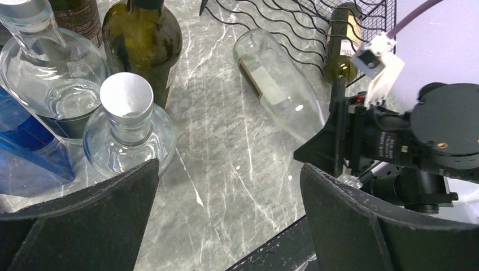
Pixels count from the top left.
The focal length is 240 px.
[request] gripper needs to avoid the blue bottle — move left or right?
[reply] right
[request] Direction check: does moving the blue bottle to the silver cap at (x=125, y=90) mean going left or right in the image?
[reply] right
[request] Determine whether the silver cap at (x=125, y=90) is down or up from the blue bottle in the image.
[reply] up
